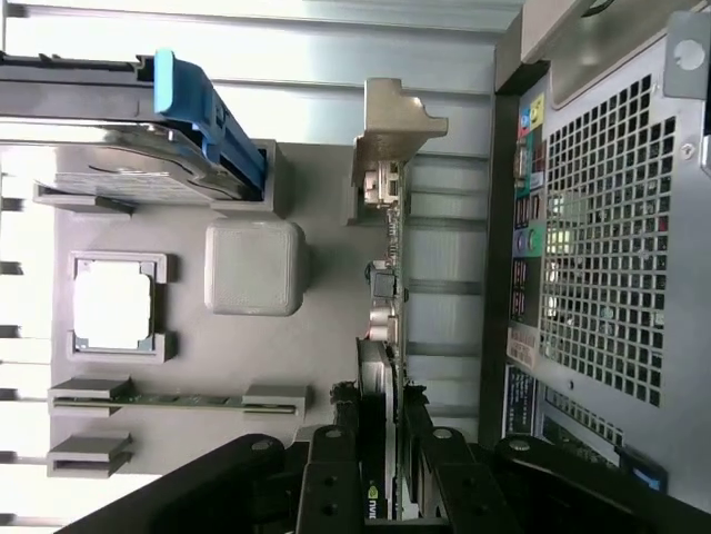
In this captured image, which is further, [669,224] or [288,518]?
[669,224]

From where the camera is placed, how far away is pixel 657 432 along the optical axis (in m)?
0.134

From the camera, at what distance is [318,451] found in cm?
9.8

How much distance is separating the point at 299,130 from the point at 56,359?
0.205 metres

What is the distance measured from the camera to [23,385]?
10.81 inches

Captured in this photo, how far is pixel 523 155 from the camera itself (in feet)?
0.798

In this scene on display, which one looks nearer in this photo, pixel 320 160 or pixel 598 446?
pixel 598 446

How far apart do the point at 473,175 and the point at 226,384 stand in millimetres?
200

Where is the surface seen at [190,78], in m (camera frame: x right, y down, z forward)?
(-0.043, -0.051, 0.115)

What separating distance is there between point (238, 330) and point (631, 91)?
227 millimetres

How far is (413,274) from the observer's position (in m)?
0.276

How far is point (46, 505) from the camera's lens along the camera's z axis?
0.275 m

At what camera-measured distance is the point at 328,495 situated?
0.260 feet

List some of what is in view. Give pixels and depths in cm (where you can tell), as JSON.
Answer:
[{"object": "silvery bracket", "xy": [392, 134]}, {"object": "gpu", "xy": [390, 279], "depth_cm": 15.3}]

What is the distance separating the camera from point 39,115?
0.385ft

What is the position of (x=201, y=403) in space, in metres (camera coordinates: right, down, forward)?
(-0.087, 0.075, 0.249)

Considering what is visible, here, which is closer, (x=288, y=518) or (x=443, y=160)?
(x=288, y=518)

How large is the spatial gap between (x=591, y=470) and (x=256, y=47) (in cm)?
28.0
